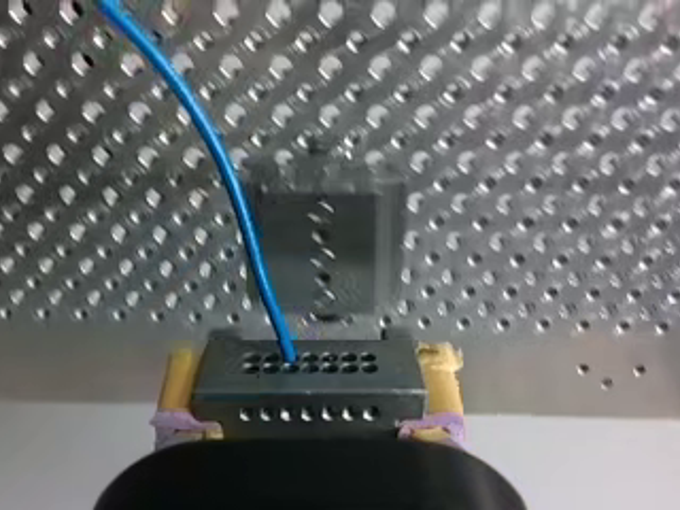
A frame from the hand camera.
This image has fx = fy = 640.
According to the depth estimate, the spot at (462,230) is 12.2 in from the camera.
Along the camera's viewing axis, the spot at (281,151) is 11.3 in out.
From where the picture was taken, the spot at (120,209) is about 11.9 in away.
